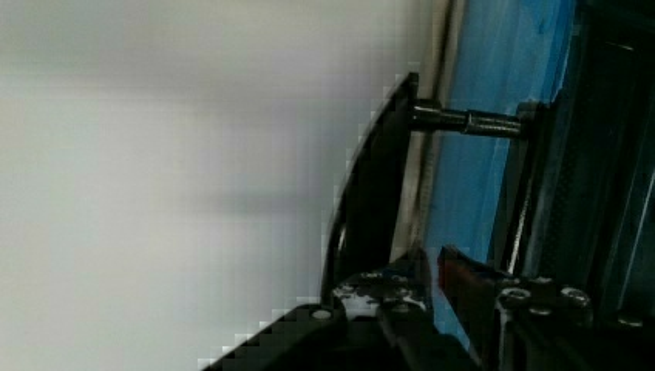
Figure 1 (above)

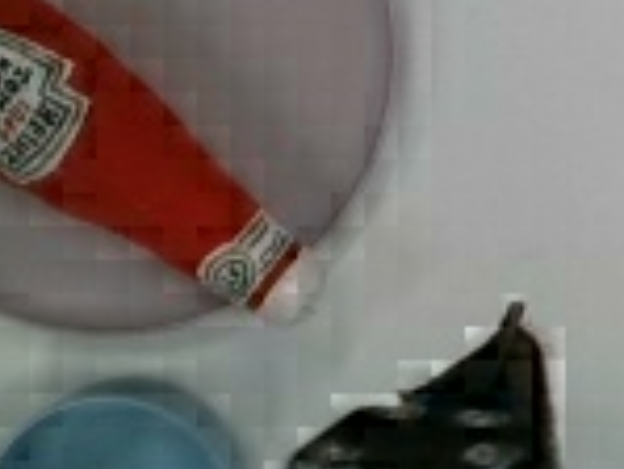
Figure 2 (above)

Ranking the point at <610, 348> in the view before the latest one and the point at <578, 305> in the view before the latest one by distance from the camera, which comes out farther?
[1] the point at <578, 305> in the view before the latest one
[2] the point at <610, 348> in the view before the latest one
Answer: [1]
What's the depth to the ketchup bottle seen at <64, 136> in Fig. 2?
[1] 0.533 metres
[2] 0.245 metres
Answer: [1]
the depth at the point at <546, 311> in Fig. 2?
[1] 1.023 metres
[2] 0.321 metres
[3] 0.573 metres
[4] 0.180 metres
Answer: [3]
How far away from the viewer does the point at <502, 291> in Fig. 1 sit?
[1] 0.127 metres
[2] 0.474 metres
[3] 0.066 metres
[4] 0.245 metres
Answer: [1]
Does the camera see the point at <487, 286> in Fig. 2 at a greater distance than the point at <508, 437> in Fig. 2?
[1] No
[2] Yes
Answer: [2]
